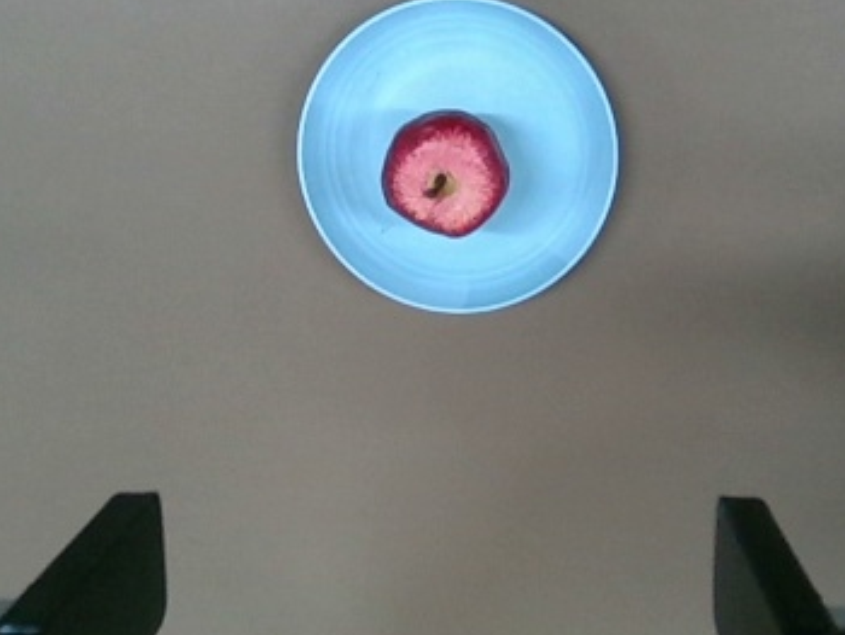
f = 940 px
Question: whats the distance to the light blue plate at [471, 54] from the gripper fingers
Reply in plain English.
Answer: Distance from the fingertips to the light blue plate at [471, 54]: 0.446 m.

Question: What vertical offset, in the gripper frame, lies between the dark red apple at [445, 165] and the gripper's approach axis? Answer in a sentence.
Answer: Relative to where the jaws point in the wrist view, the dark red apple at [445, 165] is 0.049 m up.

Question: What forward advance puts the fingertips level with the dark red apple at [445, 165]? Answer in a sentence.
Answer: The dark red apple at [445, 165] lies ahead of the gripper tips, along the gripper axis, by 0.363 m.

